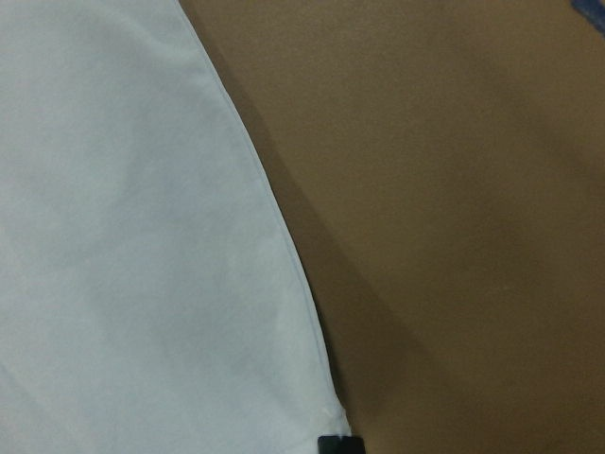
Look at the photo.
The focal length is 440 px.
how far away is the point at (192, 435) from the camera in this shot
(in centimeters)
Around 20.4 centimeters.
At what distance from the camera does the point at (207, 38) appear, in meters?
Somewhere near 0.221 meters.
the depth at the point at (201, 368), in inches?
Its depth is about 8.1 inches.
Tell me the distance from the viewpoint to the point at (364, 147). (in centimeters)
It's 19.8 centimeters away.
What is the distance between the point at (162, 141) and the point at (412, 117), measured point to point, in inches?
About 4.8 inches apart.
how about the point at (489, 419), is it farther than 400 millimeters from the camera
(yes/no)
no
